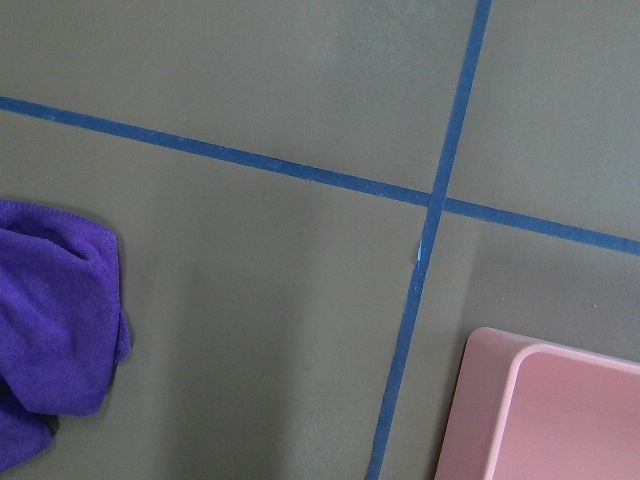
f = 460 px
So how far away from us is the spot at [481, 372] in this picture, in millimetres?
278 millimetres
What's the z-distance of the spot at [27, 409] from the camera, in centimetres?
32 centimetres
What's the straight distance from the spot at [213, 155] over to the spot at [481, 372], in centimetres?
23 centimetres
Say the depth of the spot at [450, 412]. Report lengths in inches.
13 inches
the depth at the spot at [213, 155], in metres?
0.34 metres
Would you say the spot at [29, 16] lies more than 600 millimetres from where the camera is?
no
